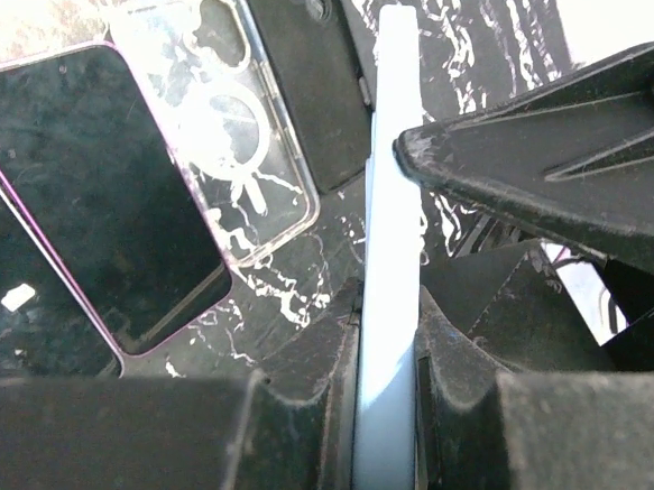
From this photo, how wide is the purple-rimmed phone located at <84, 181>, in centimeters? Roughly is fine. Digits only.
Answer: 7
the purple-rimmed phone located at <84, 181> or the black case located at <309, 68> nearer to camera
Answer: purple-rimmed phone
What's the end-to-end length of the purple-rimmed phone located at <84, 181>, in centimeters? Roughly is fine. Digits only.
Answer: 14
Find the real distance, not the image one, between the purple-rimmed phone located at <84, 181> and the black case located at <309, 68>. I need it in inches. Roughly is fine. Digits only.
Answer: 6
